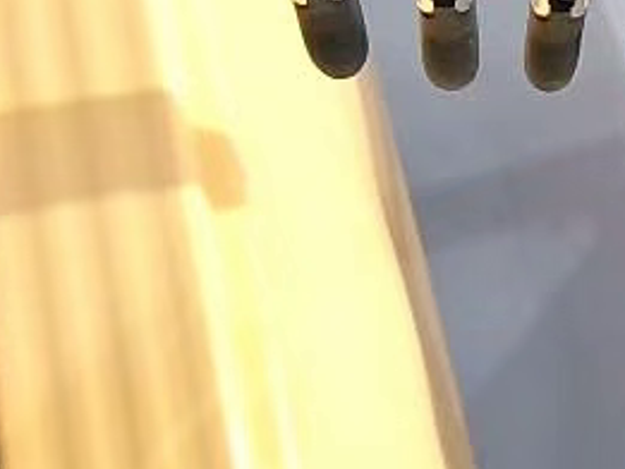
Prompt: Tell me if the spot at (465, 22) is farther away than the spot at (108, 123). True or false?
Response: false

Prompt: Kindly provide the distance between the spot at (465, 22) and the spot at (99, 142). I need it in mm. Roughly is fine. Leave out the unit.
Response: 84

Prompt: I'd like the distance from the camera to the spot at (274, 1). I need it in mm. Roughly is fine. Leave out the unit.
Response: 247

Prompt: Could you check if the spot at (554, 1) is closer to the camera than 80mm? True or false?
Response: false

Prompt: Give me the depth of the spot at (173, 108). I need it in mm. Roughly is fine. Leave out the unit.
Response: 169

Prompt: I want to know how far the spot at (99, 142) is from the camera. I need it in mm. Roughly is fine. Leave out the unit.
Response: 171

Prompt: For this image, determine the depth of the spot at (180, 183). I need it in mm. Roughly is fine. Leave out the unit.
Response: 165

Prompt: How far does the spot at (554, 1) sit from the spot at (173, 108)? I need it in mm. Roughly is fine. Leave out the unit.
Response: 86

